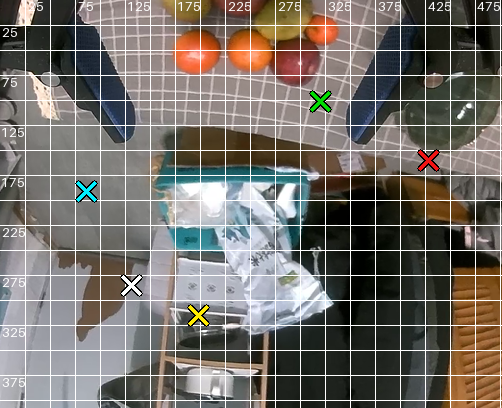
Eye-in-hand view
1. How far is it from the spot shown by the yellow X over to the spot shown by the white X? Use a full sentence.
The vector from the spot shown by the yellow X to the spot shown by the white X has a length of 92.1 centimetres.
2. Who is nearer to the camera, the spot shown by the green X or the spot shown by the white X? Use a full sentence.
Between the spot shown by the green X and the spot shown by the white X, the one that comes first in depth is the spot shown by the green X.
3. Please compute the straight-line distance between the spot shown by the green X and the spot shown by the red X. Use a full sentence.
distance from the spot shown by the green X to the spot shown by the red X is roughly 27.4 centimetres
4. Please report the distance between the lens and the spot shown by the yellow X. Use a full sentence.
The camera is separated from the spot shown by the yellow X by 84.0 centimetres.
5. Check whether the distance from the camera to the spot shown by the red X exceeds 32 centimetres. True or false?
true
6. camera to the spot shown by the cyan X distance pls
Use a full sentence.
The spot shown by the cyan X appears at a camera distance of 117.5 centimetres.
